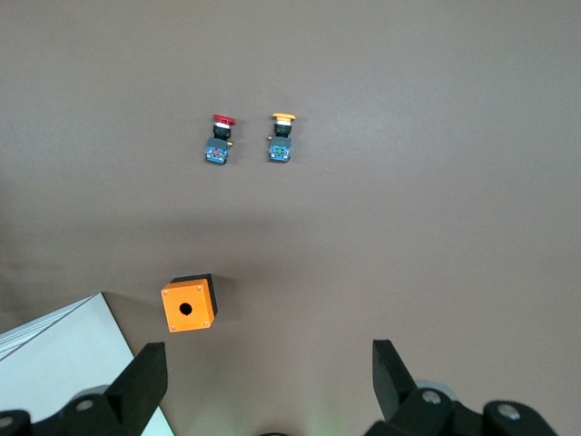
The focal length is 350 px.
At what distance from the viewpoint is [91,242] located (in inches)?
25.15

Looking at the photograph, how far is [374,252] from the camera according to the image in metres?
0.64

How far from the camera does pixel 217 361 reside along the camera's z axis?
2.220 feet

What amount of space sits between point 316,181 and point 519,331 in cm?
48.2

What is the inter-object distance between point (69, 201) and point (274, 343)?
0.46 m

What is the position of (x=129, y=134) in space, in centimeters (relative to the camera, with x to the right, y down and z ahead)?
(-28.4, -14.7, 60.8)

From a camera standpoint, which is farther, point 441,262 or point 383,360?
point 441,262

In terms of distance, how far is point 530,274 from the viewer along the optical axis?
64.4cm

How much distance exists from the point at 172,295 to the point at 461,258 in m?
0.52

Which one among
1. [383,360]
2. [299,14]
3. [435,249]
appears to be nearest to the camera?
[383,360]

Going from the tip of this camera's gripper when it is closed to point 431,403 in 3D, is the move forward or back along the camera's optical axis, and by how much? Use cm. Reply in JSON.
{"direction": "back", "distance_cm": 6.3}

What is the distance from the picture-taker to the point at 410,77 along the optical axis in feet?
1.93

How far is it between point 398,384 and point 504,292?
0.65 m

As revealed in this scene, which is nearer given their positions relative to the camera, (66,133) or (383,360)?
(383,360)

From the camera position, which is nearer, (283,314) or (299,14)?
(299,14)

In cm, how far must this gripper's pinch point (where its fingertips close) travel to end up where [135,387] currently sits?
6.2

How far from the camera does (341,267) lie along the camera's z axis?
644 mm

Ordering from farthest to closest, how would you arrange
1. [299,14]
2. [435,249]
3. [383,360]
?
[435,249] > [299,14] > [383,360]

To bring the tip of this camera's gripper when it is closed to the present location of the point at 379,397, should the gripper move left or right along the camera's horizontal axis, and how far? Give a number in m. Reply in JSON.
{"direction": "right", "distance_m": 0.045}

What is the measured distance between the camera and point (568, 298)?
651 mm

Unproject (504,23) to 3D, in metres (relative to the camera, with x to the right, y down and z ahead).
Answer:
(0.349, -0.324, 0.573)

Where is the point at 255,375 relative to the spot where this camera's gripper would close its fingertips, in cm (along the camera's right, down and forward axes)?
(-6.1, 24.4, 51.7)

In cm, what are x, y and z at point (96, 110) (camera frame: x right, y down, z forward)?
(-33.8, -18.8, 60.1)

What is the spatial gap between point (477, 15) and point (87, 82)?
0.66 m

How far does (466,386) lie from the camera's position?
0.68 m

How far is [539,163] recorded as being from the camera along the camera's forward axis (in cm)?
61.1

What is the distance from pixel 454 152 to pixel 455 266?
20.7 centimetres
